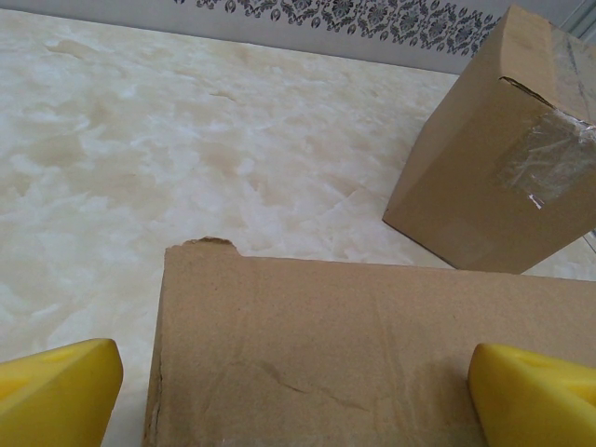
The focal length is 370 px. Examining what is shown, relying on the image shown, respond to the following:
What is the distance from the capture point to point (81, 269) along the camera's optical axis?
0.243 m

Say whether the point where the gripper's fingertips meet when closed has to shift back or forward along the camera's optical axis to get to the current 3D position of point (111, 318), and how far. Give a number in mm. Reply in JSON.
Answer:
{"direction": "forward", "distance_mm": 138}

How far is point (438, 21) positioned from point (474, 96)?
358mm

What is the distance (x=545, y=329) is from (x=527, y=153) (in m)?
0.195

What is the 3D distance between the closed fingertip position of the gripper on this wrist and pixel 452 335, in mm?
45

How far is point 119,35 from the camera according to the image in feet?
1.319

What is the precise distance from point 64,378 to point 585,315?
156mm

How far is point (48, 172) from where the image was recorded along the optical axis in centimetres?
27.7

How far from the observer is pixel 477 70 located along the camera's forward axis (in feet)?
1.089

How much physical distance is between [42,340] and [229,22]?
0.409 meters

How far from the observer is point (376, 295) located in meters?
0.105

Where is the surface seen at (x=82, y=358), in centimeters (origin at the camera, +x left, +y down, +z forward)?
(4.6, 2.9, 7.9)

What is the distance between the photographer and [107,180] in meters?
0.290

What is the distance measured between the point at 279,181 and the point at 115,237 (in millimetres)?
155

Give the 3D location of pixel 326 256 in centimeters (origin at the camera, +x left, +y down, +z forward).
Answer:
(-3.0, 2.6, 31.8)

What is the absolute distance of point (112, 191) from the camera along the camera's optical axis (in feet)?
0.938

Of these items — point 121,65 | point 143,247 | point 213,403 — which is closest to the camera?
point 213,403

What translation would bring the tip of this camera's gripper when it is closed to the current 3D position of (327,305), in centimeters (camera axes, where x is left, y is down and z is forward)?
(-0.9, -1.3, 0.4)

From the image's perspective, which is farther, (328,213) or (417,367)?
(328,213)

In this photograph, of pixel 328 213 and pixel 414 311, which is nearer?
pixel 414 311

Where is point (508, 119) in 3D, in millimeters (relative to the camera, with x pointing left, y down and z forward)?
(-154, -76, 257)

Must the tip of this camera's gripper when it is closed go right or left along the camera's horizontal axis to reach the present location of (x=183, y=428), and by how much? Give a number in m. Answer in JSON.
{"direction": "left", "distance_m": 0.022}

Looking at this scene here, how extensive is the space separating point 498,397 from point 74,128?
1.138 feet

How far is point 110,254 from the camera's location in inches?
10.08

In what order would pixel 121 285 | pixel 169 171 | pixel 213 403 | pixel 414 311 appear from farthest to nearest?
pixel 169 171, pixel 121 285, pixel 414 311, pixel 213 403

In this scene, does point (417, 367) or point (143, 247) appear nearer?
point (417, 367)

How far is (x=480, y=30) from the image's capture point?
60.0 cm
